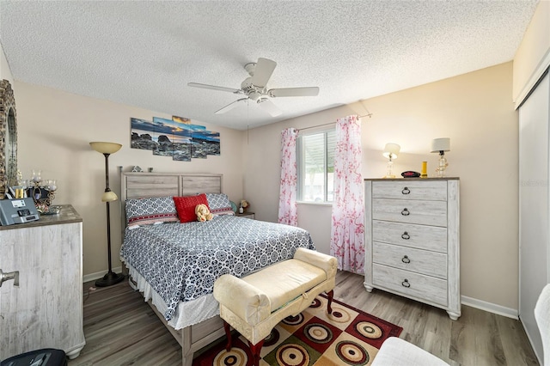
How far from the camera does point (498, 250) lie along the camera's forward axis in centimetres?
220

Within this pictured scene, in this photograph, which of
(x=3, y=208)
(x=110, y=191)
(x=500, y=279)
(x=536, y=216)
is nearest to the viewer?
(x=3, y=208)

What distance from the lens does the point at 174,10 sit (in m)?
1.47

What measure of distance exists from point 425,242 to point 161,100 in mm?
3676

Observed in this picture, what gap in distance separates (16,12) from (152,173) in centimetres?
216

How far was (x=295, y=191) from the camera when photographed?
12.6ft

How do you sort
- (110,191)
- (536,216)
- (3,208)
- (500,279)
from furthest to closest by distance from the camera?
(110,191)
(500,279)
(536,216)
(3,208)

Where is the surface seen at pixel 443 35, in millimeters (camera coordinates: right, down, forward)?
(1337, -1173, 1733)

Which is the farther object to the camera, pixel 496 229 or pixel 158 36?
pixel 496 229

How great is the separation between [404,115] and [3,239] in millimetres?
3827

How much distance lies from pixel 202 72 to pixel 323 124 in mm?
2014

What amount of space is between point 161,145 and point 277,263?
2.78 metres

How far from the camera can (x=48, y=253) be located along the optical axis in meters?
1.52

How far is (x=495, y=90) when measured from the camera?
2207 mm

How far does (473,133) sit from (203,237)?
306 centimetres

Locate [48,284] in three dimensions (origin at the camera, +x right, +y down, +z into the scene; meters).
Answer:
(-1.58, 0.71, 1.52)

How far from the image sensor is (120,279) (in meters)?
2.90

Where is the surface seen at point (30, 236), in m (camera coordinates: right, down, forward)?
(-1.63, 0.36, 1.45)

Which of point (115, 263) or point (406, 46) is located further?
point (115, 263)

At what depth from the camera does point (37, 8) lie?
143 centimetres

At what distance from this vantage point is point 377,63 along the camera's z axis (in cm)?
213

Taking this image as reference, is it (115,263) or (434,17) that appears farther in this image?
(115,263)

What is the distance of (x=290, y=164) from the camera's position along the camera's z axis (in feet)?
12.6
